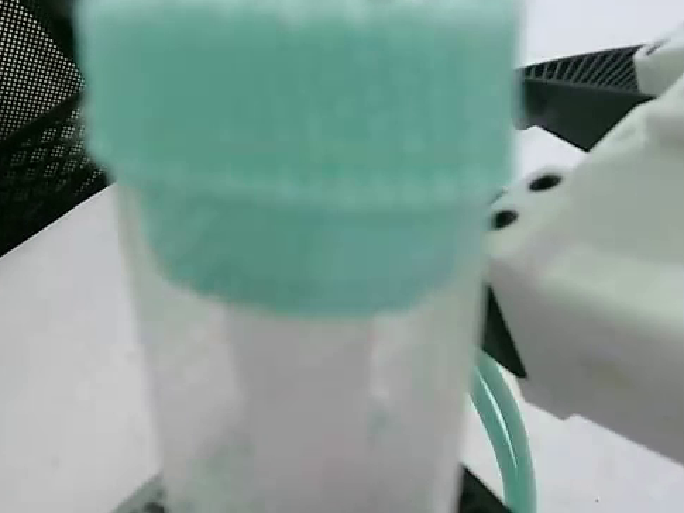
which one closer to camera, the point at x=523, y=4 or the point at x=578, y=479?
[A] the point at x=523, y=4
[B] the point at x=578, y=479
[B]
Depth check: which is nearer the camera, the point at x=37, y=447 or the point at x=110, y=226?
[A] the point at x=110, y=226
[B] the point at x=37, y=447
[B]
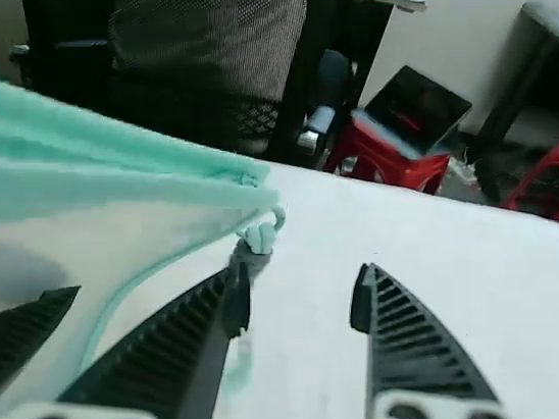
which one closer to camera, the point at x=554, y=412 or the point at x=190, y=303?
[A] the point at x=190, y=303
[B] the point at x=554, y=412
[A]
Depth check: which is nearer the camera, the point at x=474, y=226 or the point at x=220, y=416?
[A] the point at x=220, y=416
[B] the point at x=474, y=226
[A]
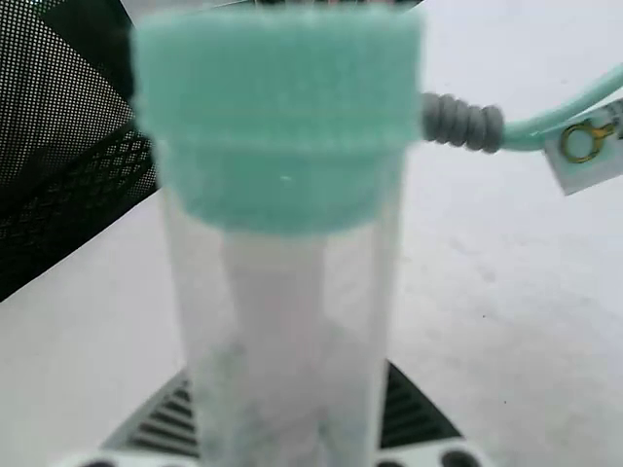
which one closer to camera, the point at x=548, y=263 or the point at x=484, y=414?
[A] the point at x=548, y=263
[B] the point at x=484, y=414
[B]
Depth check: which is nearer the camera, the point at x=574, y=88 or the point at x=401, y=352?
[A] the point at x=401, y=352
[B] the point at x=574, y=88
[A]
